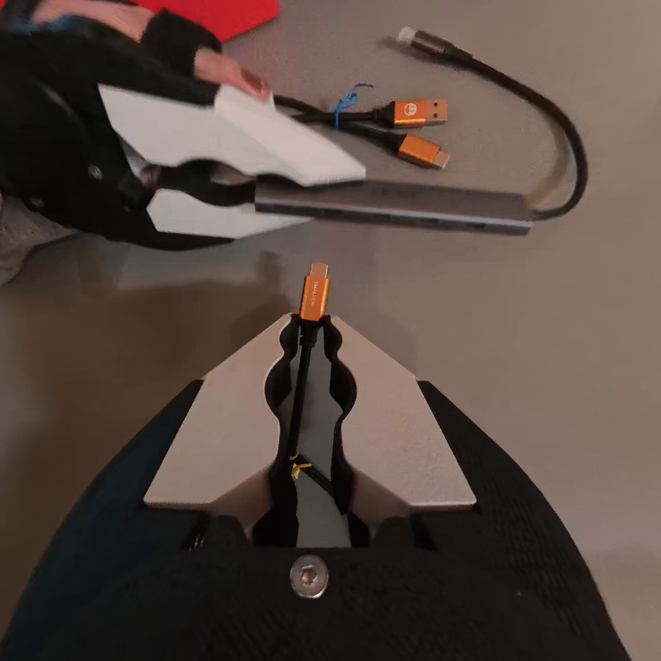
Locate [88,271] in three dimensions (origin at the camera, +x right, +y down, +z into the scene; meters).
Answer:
(-0.154, -0.037, 0.204)

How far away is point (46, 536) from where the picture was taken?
0.161 metres

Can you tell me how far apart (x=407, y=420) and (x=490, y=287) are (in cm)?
11.9

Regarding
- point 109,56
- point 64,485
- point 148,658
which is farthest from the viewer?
point 64,485

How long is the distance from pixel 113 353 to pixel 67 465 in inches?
2.55

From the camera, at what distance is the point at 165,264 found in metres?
0.199

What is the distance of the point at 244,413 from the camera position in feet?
0.271

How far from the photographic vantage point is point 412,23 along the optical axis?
9.02 inches

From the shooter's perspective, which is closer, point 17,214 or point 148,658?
point 148,658

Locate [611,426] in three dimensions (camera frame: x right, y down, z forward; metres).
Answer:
(0.123, 0.043, 0.151)

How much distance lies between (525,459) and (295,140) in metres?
0.168

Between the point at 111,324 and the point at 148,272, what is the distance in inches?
1.51

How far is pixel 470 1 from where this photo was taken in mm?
228

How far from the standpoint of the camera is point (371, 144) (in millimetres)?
207

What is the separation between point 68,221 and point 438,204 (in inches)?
7.03

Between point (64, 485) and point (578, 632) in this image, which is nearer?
point (578, 632)

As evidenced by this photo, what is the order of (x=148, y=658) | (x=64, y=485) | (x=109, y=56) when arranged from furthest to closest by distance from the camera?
1. (x=64, y=485)
2. (x=109, y=56)
3. (x=148, y=658)

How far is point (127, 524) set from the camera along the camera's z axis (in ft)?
0.187

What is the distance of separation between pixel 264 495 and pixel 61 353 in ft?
0.632

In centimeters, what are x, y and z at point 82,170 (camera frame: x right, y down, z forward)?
(-10.6, -6.8, 13.9)

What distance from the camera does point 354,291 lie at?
18.2 centimetres

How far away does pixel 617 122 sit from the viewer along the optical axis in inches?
7.59

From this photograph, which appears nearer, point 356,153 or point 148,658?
point 148,658
